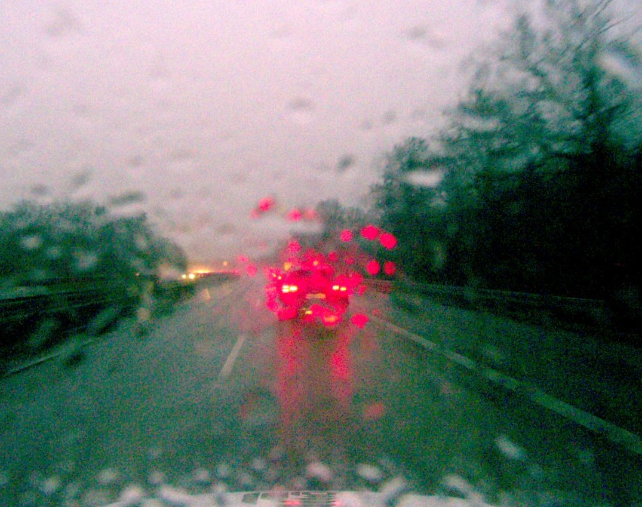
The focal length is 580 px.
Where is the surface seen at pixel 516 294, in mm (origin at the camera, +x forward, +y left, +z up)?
(28202, -9308, -1933)

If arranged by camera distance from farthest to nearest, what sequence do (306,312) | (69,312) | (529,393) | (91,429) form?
(69,312)
(306,312)
(529,393)
(91,429)

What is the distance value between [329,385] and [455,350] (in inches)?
150

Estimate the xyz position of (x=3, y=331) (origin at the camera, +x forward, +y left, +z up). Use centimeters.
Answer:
(1226, 696, -169)

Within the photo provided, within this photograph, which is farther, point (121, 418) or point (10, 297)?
point (10, 297)

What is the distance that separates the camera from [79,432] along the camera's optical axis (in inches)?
225

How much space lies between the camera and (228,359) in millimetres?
9871

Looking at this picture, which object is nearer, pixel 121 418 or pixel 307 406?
pixel 121 418

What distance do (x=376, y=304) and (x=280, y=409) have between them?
24.9 ft

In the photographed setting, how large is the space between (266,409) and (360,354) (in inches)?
288

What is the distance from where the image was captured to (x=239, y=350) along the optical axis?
11.1 metres

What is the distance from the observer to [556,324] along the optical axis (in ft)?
49.7

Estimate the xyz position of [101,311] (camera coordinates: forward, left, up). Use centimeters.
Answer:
(1796, 696, -181)

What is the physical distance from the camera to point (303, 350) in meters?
13.6

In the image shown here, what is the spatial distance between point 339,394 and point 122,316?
1397 cm

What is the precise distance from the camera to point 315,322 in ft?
44.8

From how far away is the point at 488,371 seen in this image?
342 inches

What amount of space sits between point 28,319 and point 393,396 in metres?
12.2

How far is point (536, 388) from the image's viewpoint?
291 inches

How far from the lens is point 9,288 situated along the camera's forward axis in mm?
13473

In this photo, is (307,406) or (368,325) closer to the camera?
(307,406)

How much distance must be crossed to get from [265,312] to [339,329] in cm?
180

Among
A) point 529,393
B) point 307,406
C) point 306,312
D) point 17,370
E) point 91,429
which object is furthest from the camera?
point 306,312
